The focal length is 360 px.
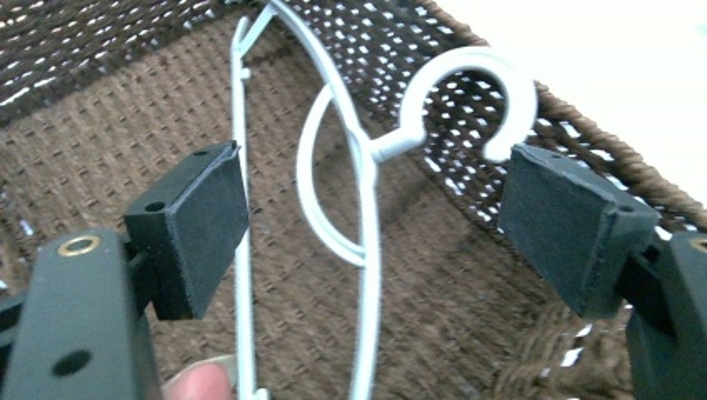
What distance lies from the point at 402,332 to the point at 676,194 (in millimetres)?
156

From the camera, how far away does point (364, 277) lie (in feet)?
0.78

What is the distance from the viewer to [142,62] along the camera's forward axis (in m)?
0.29

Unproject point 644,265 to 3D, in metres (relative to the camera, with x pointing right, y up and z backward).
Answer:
(0.057, -0.013, -0.070)

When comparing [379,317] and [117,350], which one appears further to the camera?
[379,317]

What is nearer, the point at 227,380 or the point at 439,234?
the point at 227,380

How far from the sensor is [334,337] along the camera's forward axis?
8.79 inches

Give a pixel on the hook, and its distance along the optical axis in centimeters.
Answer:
(521, 97), 16.9 centimeters

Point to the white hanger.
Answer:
[364, 207]

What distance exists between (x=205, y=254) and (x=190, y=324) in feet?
0.53

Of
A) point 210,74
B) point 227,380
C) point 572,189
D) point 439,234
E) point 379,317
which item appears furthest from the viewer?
point 210,74

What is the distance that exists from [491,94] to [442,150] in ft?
0.21

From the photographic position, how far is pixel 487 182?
239mm

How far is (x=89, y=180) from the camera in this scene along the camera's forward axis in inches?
9.81

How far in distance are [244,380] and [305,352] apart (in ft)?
0.12

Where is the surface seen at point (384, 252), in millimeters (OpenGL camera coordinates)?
(21, -36, -249)

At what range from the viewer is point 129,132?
268 mm

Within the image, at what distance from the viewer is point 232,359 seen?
0.21 m

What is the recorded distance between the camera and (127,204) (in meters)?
0.24
